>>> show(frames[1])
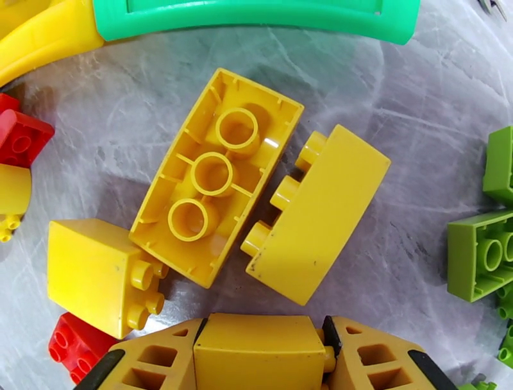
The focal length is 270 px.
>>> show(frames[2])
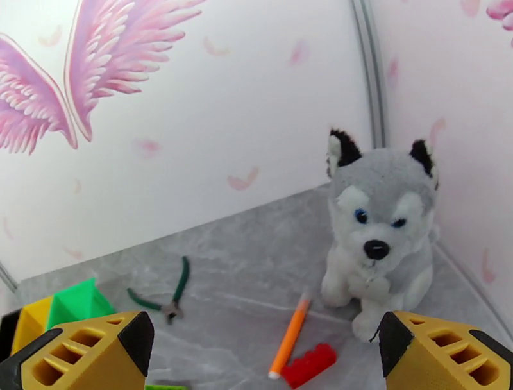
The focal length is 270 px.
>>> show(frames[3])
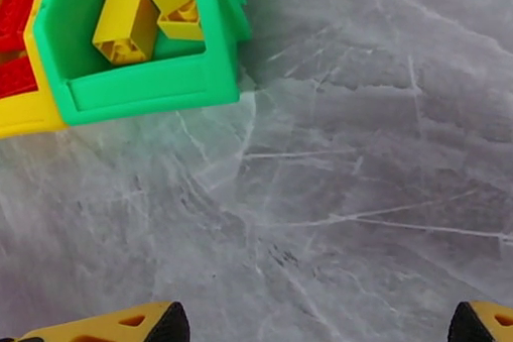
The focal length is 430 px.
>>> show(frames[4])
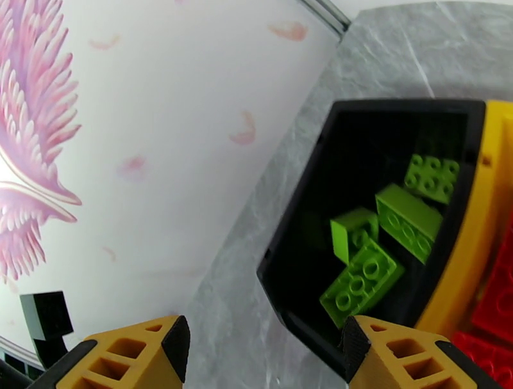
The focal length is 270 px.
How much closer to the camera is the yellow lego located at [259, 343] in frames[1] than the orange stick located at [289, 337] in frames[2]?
235 mm
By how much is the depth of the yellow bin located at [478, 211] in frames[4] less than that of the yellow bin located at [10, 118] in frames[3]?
154 mm
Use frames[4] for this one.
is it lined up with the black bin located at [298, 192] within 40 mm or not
yes
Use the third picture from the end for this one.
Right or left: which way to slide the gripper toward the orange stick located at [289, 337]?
right
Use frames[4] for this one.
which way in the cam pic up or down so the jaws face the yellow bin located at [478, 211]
up
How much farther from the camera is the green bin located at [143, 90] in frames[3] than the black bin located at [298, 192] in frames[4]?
35 mm
